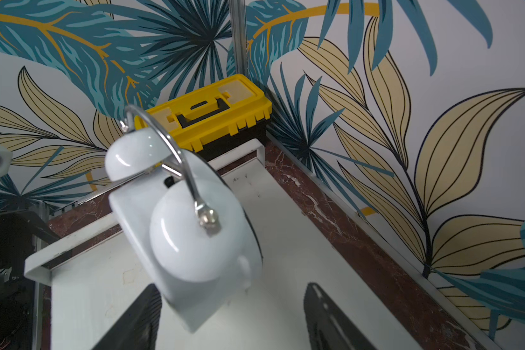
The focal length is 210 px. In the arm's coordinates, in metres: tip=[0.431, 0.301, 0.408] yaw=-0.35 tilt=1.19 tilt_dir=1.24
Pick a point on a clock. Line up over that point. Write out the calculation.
Clock: at (191, 235)
Where the gripper would land: (237, 319)
Offset right in the image ≈ -0.014 m
Offset up in the image ≈ 0.012 m
Image right, in the arm's axes = (cos(yaw), sin(yaw)) = (cos(-0.35), sin(-0.35)) = (0.939, -0.343)
Image up, in the arm's axes = (-sin(yaw), cos(yaw)) = (0.343, 0.939)
Move = offset right · image right + offset up · image up = -0.014 · (0.939, -0.343) + 0.012 · (0.343, 0.939) = (-0.009, 0.016) m
Target = tip + move = (0.431, 0.301) + (-0.009, 0.016) = (0.422, 0.317) m
Length of the move = √((-0.009)² + 0.016²) = 0.018 m
Lined up before moving (within 0.02 m)? 0.018 < 0.02, so yes
